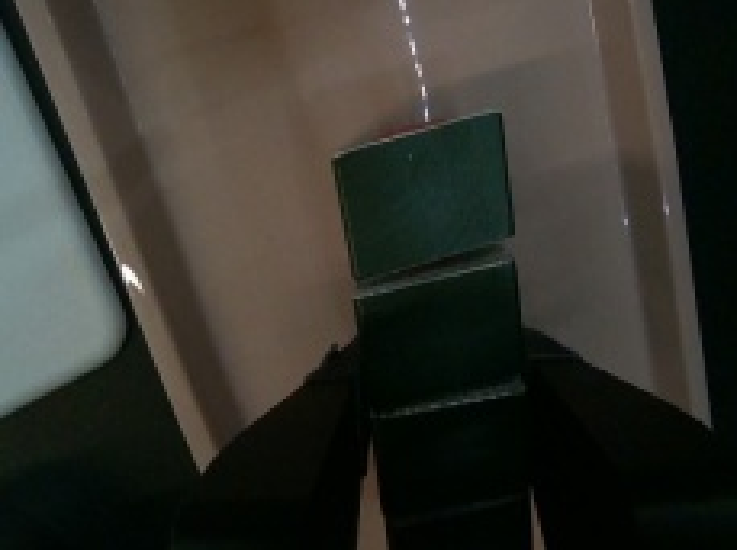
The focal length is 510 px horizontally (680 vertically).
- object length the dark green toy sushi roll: 3.6 centimeters
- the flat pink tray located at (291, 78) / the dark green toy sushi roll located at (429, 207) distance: 5.8 centimeters
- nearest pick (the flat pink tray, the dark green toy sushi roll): the dark green toy sushi roll
